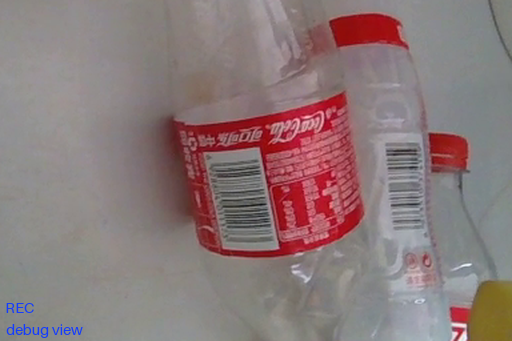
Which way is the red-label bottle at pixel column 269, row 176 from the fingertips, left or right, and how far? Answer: right: 2 cm
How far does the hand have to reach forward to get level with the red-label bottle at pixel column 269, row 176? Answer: roughly 7 cm
